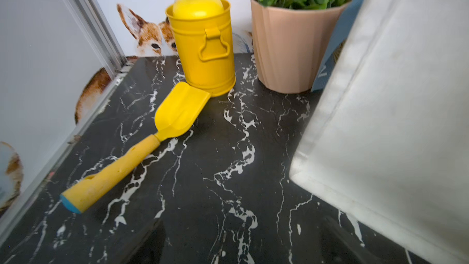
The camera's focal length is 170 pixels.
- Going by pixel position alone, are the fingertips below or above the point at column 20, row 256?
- above
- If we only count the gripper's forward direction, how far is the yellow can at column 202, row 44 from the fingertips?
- around 19.2 cm
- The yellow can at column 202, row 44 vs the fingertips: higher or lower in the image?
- higher
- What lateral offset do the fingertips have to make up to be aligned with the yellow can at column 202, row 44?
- left: 5.3 cm
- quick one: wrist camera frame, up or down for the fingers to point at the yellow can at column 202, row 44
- up
